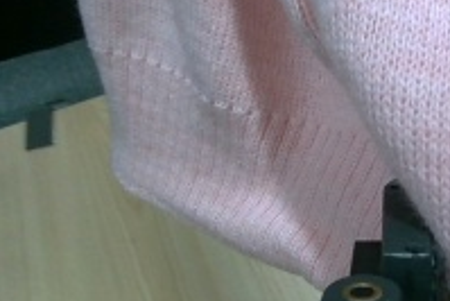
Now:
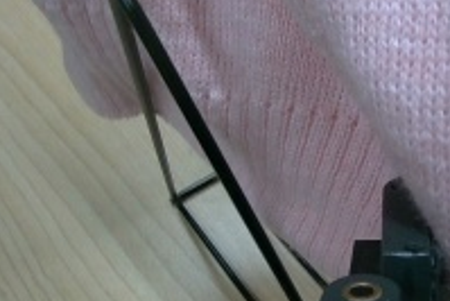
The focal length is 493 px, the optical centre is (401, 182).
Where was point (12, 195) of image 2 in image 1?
[300, 278]
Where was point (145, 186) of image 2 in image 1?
hidden
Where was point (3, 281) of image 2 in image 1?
out of view
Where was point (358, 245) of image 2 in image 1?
on the gripper
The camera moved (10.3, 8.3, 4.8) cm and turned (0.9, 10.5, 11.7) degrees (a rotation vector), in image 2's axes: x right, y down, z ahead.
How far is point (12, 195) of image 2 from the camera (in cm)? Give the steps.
Same point in image 1: (300, 278)
Lens distortion: too large to triangulate
Depth by eye ~ 27.2 cm
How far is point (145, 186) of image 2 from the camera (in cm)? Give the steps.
Same point in image 1: hidden, so can't triangulate
Depth by eye ~ 27.9 cm
